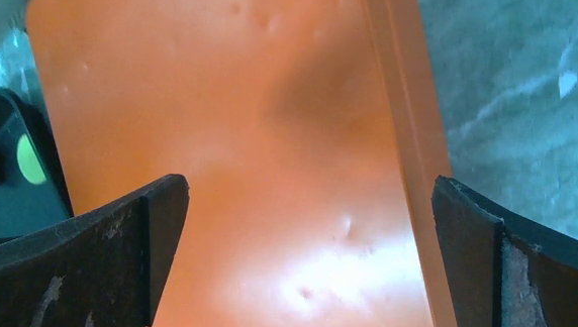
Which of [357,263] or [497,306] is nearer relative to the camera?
[497,306]

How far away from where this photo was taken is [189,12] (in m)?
0.188

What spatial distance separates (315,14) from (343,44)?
1.6 cm

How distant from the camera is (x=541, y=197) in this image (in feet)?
0.645

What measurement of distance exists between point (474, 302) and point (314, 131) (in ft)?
0.289

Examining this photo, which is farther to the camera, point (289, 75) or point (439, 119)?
point (439, 119)

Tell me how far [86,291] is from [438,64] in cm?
17.9

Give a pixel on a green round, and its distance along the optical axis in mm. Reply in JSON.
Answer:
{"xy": [31, 158], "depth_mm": 393}

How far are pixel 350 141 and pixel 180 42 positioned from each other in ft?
0.289

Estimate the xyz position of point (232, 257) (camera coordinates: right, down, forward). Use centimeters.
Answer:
(-2.5, 4.2, 20.5)

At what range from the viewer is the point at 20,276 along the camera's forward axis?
76 mm

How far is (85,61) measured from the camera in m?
0.229

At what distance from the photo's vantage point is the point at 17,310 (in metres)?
0.075

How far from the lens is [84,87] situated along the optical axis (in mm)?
233

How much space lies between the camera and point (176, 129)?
20.7cm

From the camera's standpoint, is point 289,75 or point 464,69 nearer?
point 289,75

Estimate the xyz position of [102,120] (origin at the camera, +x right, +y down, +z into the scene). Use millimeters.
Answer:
(-94, -22, 230)

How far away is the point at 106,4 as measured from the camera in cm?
21.2
